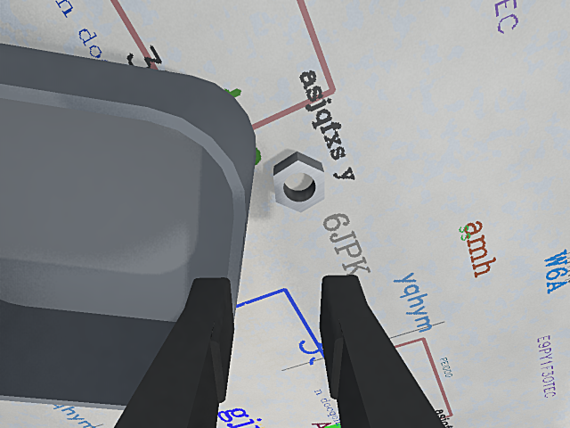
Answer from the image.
offset fingertips→the nut, gripper frame, all three axes
Give it in centimeters.
Right: 1.1 centimetres; up: 0.9 centimetres; forward: 5.3 centimetres
offset fingertips→the point at (281, 7), gripper frame, all three axes
Options: right: 0.3 centimetres; up: 7.5 centimetres; forward: 5.6 centimetres | right: 0.3 centimetres; down: 7.5 centimetres; forward: 5.6 centimetres
right: 0.3 centimetres; up: 7.5 centimetres; forward: 5.6 centimetres
offset fingertips→the point at (521, 340), gripper frame, all three axes
Options: left: 13.5 centimetres; down: 8.3 centimetres; forward: 6.0 centimetres | right: 13.5 centimetres; down: 8.3 centimetres; forward: 6.0 centimetres | right: 13.5 centimetres; up: 8.3 centimetres; forward: 6.0 centimetres | left: 13.5 centimetres; up: 8.3 centimetres; forward: 6.0 centimetres
right: 13.5 centimetres; down: 8.3 centimetres; forward: 6.0 centimetres
